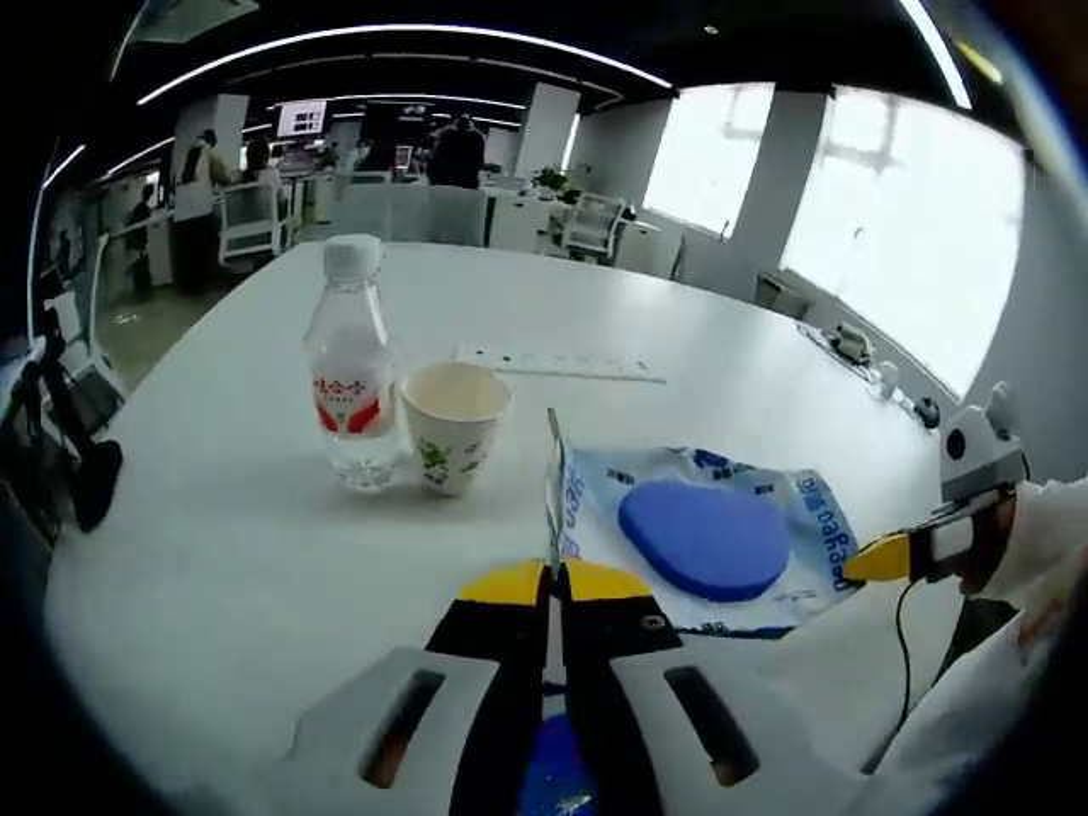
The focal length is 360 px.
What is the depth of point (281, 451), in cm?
23.8
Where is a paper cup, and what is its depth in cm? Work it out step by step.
Position in the image: (454, 400)
Opposite edges: (423, 475), (467, 364)
Apparent span = √((467 - 423)² + (475 - 364)²) = 119 px
Physical span ≈ 8.6 cm
Distance from the camera = focal length · physical span / apparent span = 360 · 8.6 / 119 = 26.0 cm
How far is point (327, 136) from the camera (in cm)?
212.8
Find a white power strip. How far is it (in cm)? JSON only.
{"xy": [599, 366], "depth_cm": 47.0}
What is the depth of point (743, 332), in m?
0.821
